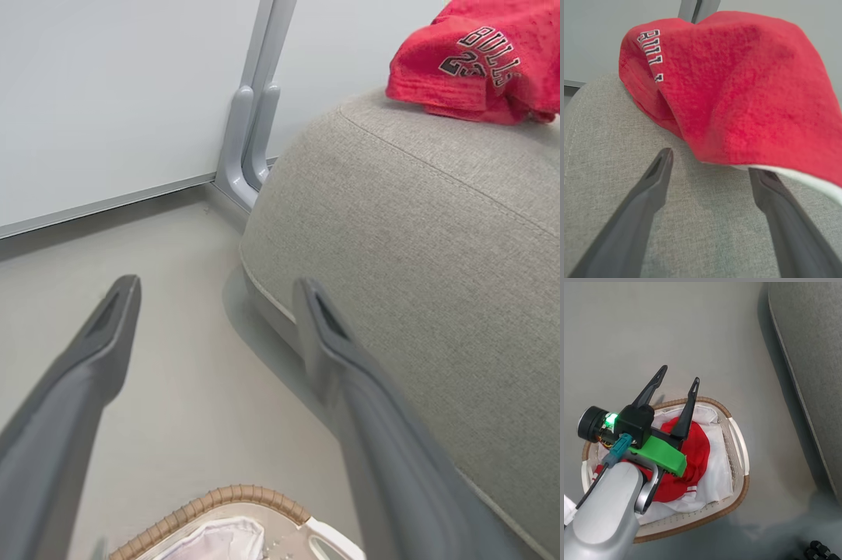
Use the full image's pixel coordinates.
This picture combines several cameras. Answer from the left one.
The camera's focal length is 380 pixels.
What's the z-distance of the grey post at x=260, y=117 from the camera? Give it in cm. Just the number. 67.6
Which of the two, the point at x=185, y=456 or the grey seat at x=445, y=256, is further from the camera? point at x=185, y=456
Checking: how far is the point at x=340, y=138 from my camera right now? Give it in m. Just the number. 0.371
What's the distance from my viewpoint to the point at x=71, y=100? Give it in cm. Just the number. 40.6
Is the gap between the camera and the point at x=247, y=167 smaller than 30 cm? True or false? False.
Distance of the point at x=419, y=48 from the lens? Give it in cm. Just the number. 34.3
